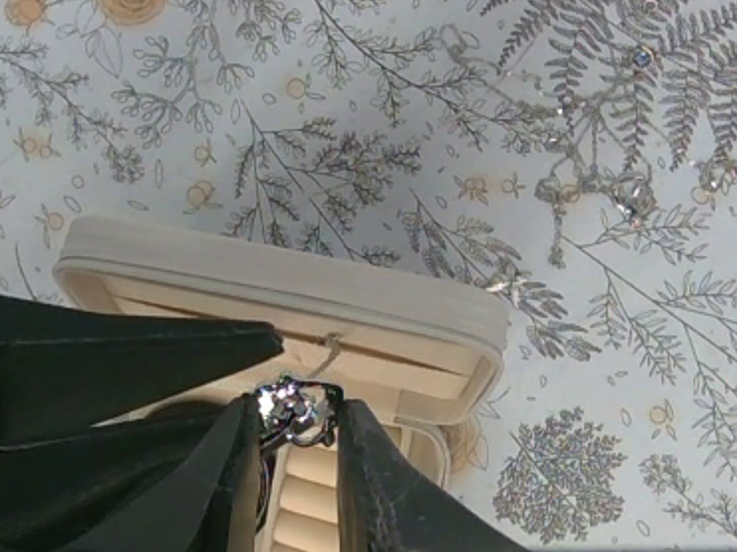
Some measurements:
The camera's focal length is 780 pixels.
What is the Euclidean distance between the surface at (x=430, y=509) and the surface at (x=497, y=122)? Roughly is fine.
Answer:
That's roughly 294 mm.
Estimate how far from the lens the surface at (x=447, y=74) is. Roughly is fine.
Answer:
It's 365 mm away.
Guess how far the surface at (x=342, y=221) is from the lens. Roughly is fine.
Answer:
367 mm, roughly.
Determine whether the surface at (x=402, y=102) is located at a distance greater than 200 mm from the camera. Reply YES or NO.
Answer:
YES
